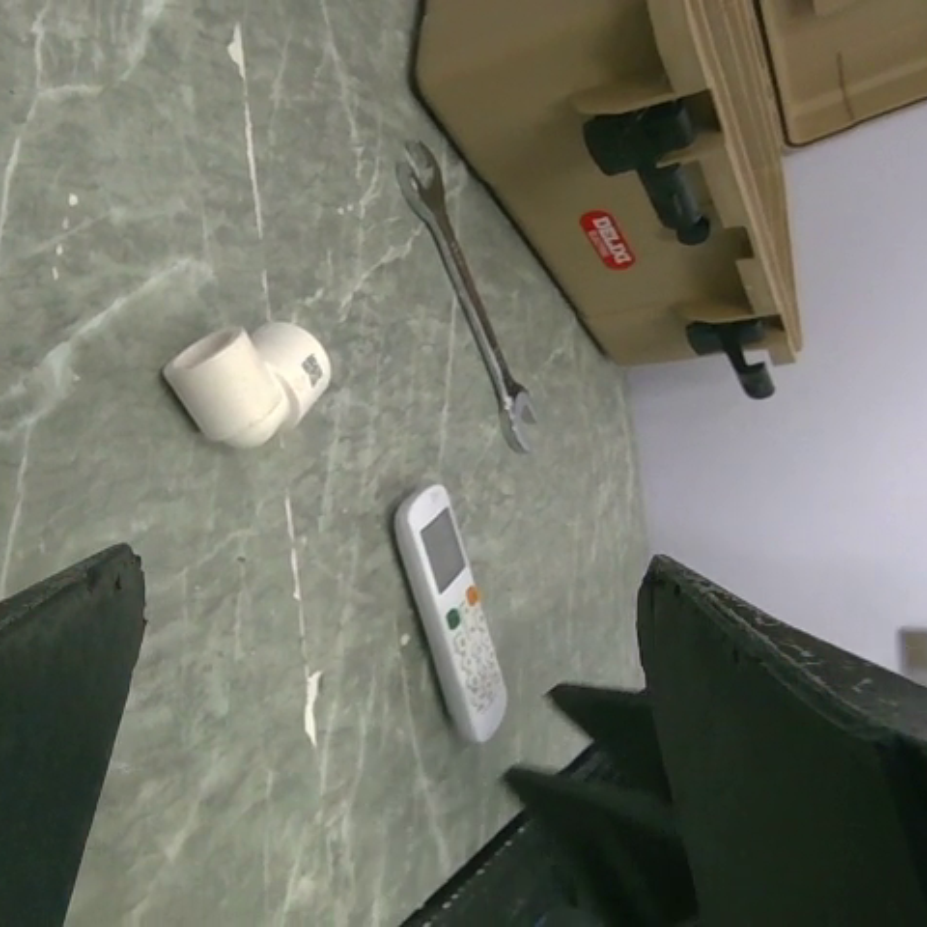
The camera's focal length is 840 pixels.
The image puts the white remote control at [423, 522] at a depth of 43.3 centimeters.
The axial distance from the jaws to the long silver wrench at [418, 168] is 38.7 centimeters.
The horizontal offset in the image from the tool tip to the white remote control is 0.4 centimeters to the right.
